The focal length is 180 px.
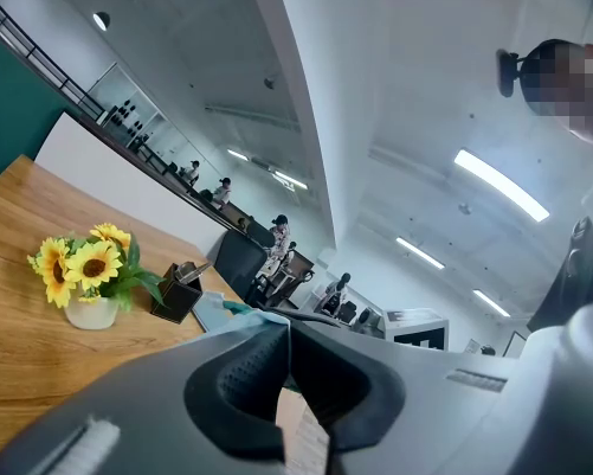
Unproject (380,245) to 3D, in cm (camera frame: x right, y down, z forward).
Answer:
(239.3, 24.4, 482.6)

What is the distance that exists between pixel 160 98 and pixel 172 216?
5.20 meters

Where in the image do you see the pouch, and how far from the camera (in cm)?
(224, 313), 62.1 cm

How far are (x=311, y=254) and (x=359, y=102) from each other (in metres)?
3.80

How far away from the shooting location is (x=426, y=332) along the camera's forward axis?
0.12m

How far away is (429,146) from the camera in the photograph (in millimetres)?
2075

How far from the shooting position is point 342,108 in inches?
64.60

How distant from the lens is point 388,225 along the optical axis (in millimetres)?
4548

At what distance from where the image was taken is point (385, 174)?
3150mm

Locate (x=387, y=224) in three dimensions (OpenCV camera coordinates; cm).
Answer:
(248.3, -34.6, 456.3)

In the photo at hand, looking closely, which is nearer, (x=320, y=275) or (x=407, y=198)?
(x=407, y=198)

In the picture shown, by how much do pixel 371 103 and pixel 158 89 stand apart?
5187 mm

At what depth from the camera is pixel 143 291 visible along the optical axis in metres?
0.39

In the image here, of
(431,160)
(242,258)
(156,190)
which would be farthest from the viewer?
(431,160)

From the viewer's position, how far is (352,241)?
16.470 ft

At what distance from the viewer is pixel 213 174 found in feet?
16.40

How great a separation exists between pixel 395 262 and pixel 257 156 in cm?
514.4

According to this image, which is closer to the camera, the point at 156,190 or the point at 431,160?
the point at 156,190
